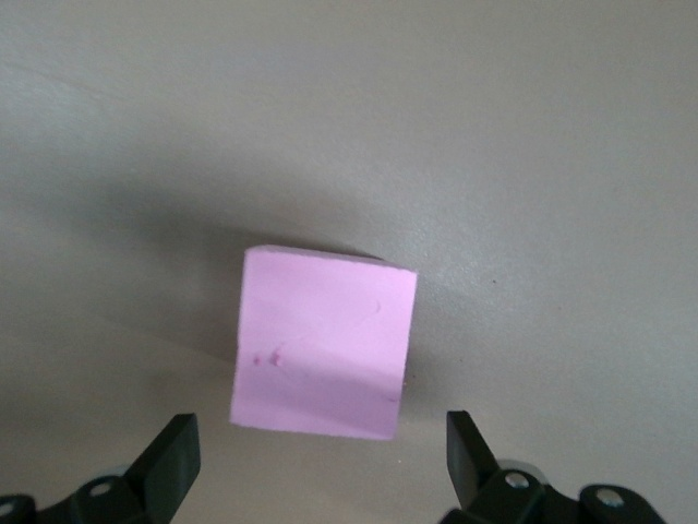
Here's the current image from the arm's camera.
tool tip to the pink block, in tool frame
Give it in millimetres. 2 to the right; 43 up; 11 back
